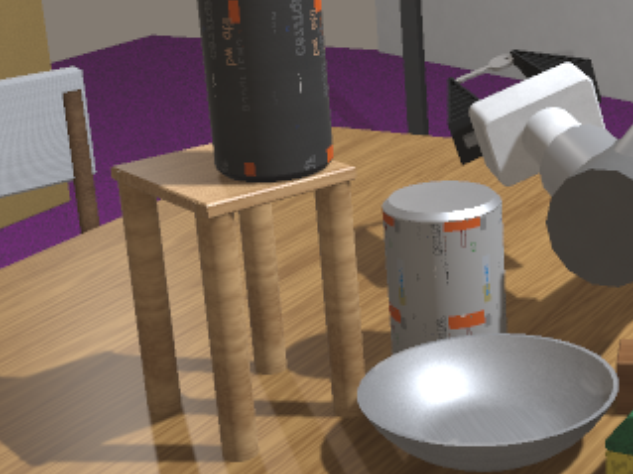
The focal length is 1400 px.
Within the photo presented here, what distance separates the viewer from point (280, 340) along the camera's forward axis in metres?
0.897

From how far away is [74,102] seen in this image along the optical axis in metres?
2.014

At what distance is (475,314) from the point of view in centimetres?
85.0

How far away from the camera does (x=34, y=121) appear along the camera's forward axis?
78.77 inches

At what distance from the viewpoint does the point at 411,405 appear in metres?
0.810

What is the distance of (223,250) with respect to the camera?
0.753m

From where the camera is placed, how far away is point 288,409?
2.786ft

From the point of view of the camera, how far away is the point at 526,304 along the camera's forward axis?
0.973 m

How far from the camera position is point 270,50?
0.743 m

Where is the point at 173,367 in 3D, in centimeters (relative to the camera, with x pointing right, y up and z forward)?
(-8.5, -7.8, 85.7)

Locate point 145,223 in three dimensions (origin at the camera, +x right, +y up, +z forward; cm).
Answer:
(-9.7, 0.8, 82.4)

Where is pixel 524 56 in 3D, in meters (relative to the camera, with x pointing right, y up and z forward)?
(0.158, 0.138, 1.053)
